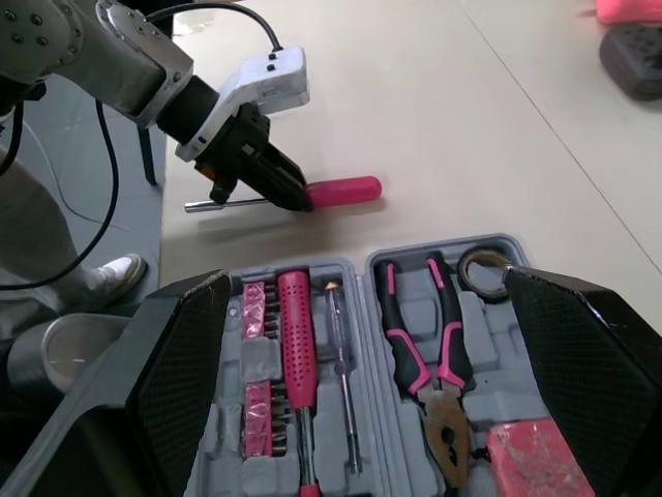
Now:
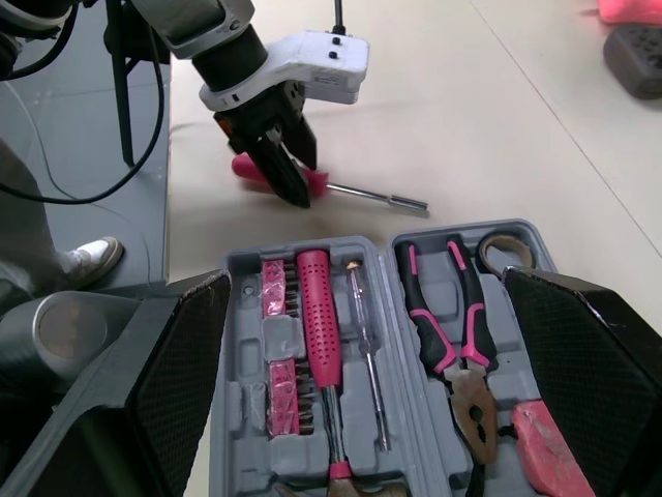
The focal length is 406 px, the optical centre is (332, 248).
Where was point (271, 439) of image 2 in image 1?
[244, 461]
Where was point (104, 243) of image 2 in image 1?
[128, 260]
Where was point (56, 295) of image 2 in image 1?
[66, 317]
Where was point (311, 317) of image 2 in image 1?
[288, 338]
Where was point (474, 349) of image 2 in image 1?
[448, 370]
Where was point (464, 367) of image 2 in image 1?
[439, 387]
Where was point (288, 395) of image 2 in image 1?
[262, 416]
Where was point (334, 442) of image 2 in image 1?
[305, 464]
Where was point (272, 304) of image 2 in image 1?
[251, 327]
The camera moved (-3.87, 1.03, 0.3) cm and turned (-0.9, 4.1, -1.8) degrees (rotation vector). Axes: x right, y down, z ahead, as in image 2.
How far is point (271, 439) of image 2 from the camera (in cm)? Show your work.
Same point in image 1: (244, 461)
Lens distortion: small
Corrected for the turn = (244, 461) rotated by (0.9, -4.1, 1.8) degrees = (207, 454)
Parallax in x = 207 − 271 = -64 px
Pixels from centre = 207 − 332 = -125 px
Depth = (focal length × move right − pixels from centre × move ahead) / parallax = (406 × (-3.87) − (-125) × 0.3) / (-64) = (-1571.22 − (-37.5)) / (-64) = -1533.72 / (-64) = 24.0 cm
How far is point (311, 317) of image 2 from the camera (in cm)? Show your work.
Same point in image 1: (288, 338)
Lens distortion: small
Corrected for the turn = (288, 338) rotated by (0.9, -4.1, 1.8) degrees = (256, 330)
Parallax in x = 256 − 311 = -55 px
Pixels from centre = 256 − 332 = -76 px
Depth = (focal length × move right − pixels from centre × move ahead) / parallax = (406 × (-3.87) − (-76) × 0.3) / (-55) = (-1571.22 − (-22.8)) / (-55) = -1548.42 / (-55) = 28.2 cm
